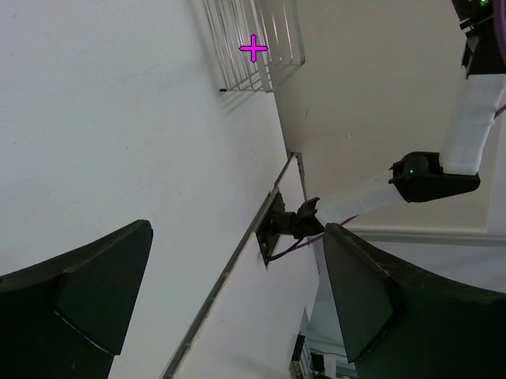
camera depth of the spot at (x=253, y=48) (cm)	51
